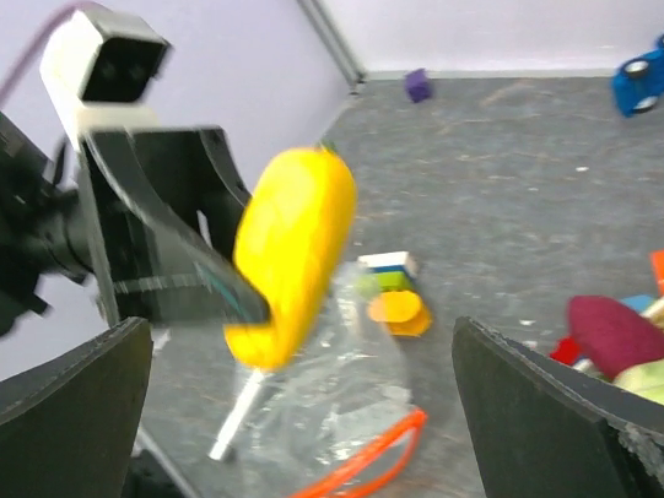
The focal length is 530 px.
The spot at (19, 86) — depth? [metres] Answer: 0.69 m
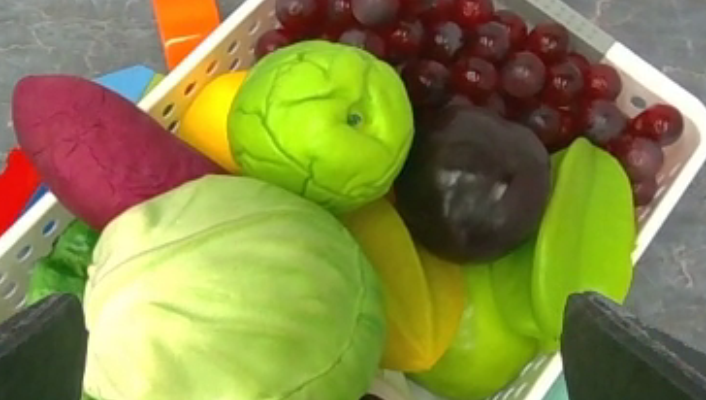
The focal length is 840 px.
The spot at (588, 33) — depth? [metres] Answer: 0.41 m
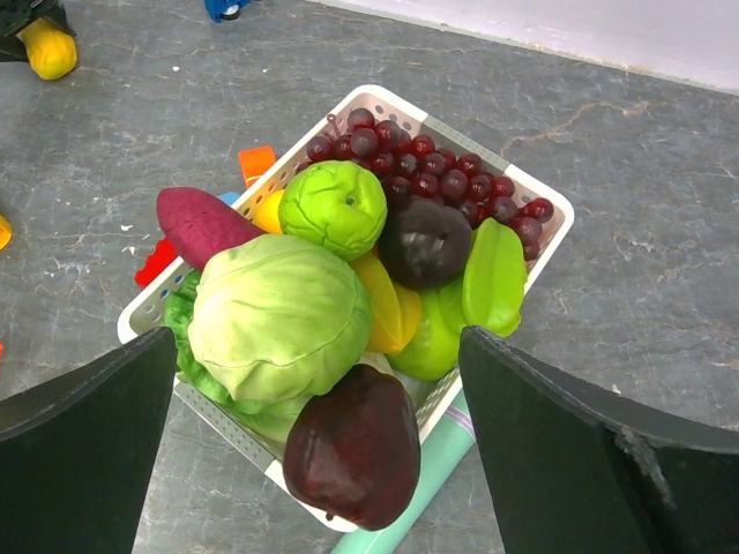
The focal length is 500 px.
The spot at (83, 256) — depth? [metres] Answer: 0.43 m
